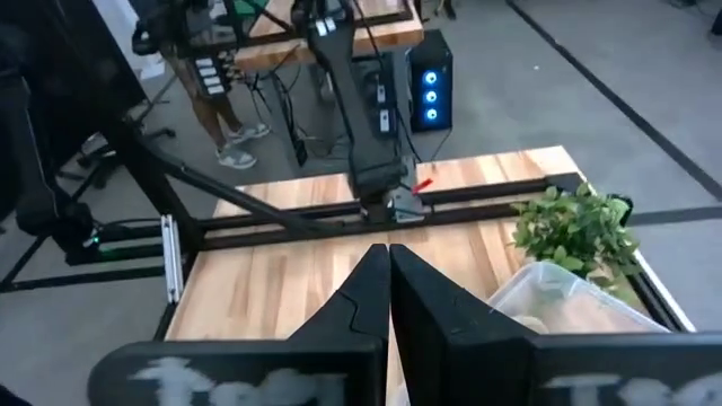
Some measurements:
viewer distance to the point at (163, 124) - 2.95 meters
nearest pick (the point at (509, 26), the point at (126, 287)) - the point at (126, 287)
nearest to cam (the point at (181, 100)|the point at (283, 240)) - the point at (283, 240)
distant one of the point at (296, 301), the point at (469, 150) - the point at (469, 150)
